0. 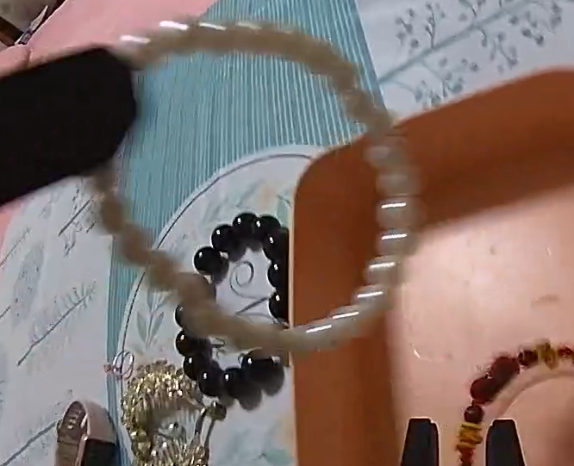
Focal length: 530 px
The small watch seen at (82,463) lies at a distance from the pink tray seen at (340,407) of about 21 cm.
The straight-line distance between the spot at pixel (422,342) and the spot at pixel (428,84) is 14 cm.
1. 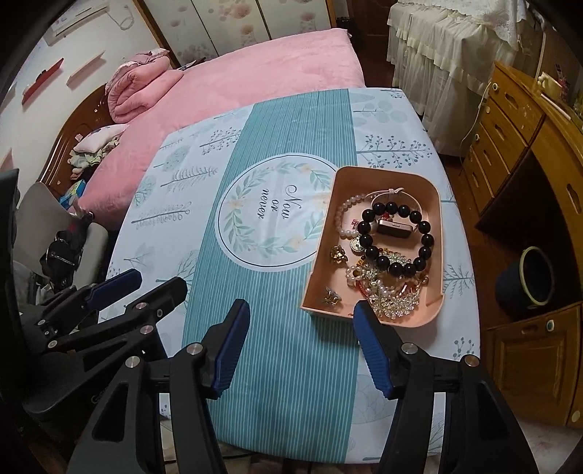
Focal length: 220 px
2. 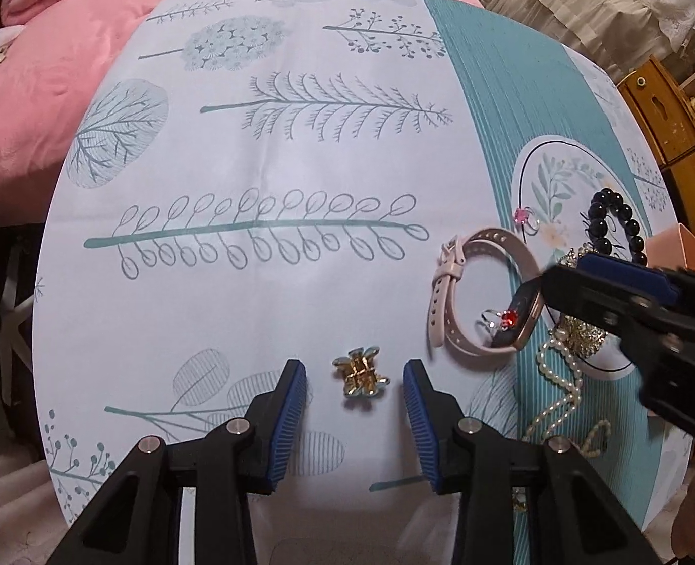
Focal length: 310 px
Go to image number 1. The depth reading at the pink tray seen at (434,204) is 24 cm.
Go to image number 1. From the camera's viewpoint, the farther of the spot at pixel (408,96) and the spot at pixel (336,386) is the spot at pixel (408,96).
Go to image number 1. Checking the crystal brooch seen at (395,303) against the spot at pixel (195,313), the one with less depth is the crystal brooch seen at (395,303).
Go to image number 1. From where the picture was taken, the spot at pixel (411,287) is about 23 cm away.
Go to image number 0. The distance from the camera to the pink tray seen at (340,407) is 19 cm.
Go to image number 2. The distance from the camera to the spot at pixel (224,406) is 13 cm.
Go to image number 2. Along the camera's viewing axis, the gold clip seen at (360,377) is 13 cm out.
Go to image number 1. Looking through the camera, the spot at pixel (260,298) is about 27 cm away.
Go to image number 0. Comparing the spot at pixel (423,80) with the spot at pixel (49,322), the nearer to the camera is the spot at pixel (423,80).
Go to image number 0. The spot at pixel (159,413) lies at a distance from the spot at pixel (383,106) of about 21 cm.
